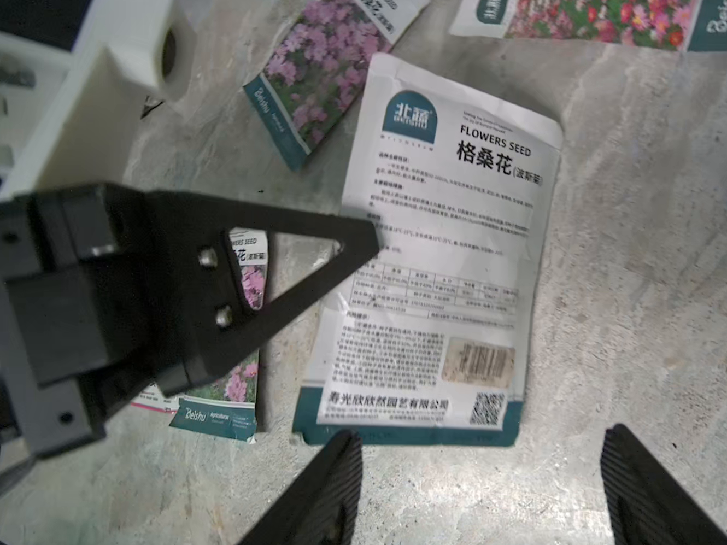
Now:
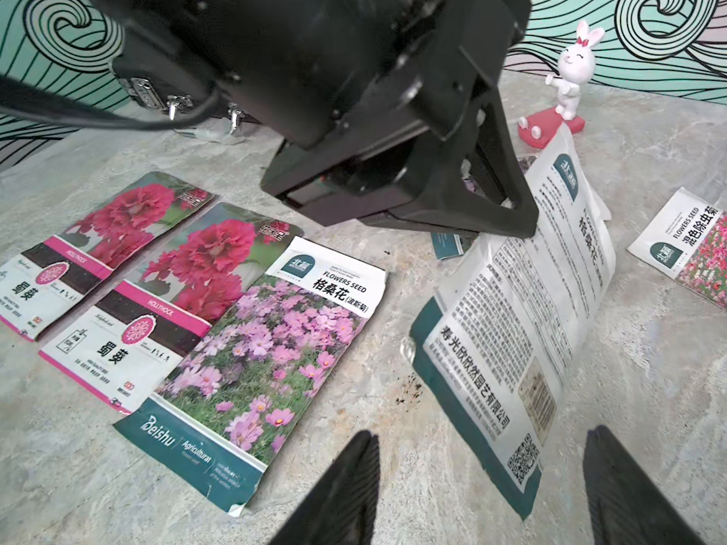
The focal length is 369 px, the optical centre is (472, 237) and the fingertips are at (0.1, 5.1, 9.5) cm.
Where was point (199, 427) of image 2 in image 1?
[211, 402]
